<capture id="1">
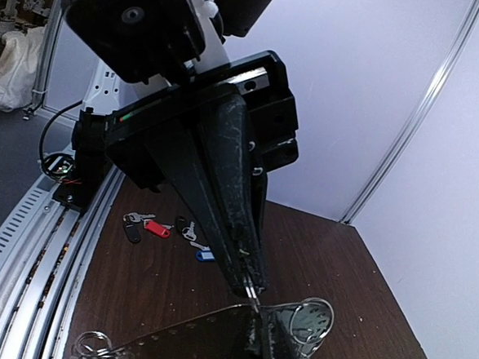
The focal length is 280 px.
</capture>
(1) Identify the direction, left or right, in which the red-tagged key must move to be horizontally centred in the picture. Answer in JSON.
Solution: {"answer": "right"}
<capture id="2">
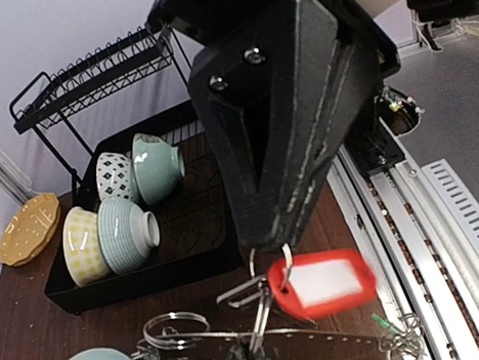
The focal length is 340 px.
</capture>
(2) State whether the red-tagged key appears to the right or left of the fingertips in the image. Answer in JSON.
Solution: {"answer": "right"}
